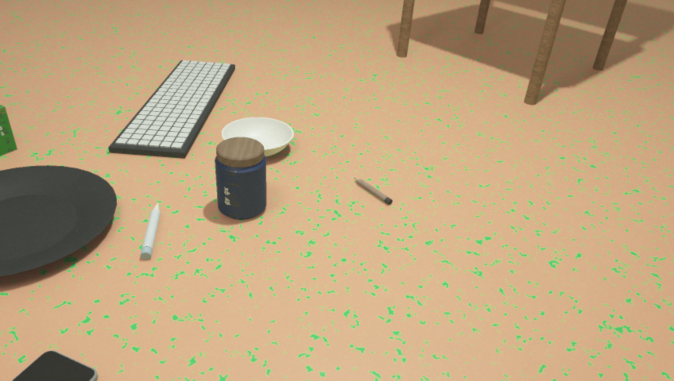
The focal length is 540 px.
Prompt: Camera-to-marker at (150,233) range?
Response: 0.723 m

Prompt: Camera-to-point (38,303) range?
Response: 0.624 m

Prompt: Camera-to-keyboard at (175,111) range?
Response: 1.034 m

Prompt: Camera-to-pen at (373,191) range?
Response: 0.858 m

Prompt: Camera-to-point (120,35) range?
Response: 1.439 m

